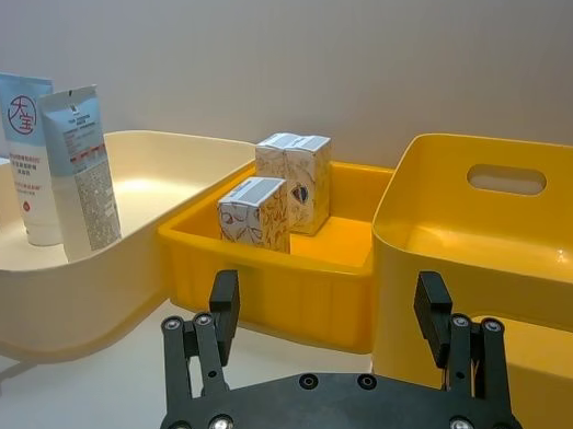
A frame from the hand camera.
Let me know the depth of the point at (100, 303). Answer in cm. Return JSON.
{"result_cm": 31.8}

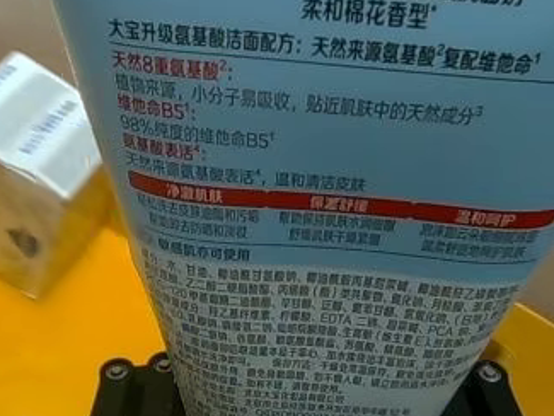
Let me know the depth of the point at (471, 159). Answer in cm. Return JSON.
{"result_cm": 7.4}

